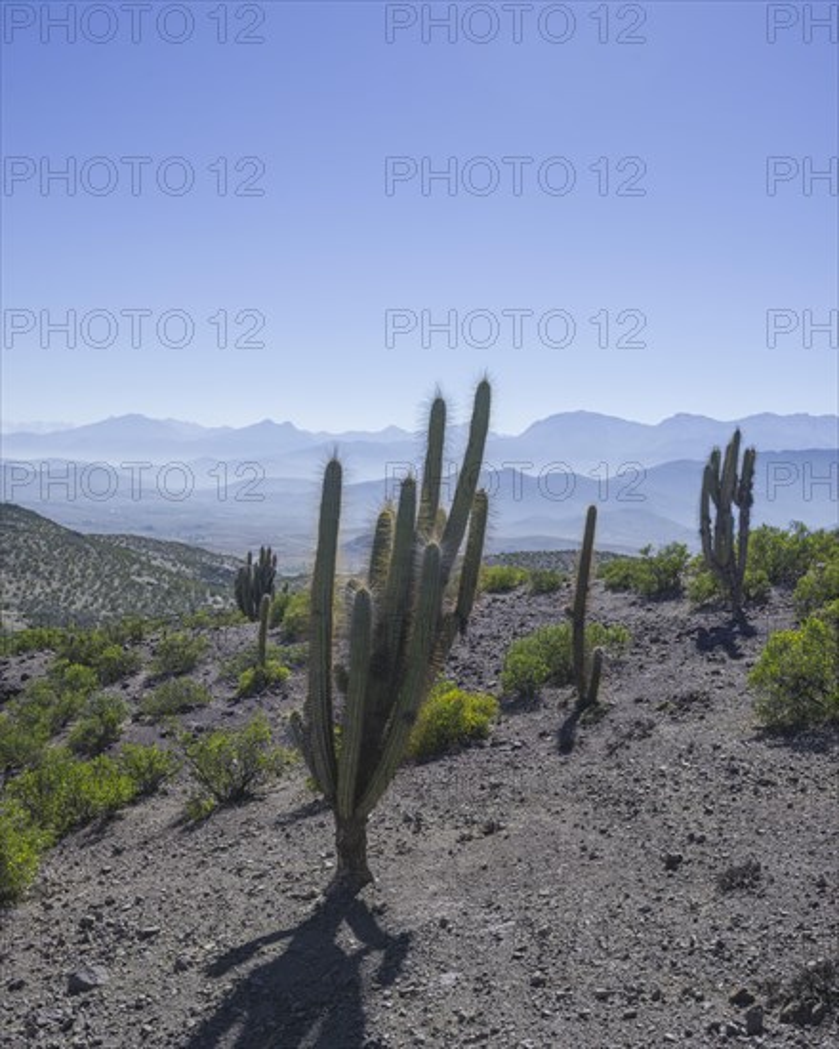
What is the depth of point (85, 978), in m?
6.93
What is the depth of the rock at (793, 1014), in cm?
527.0
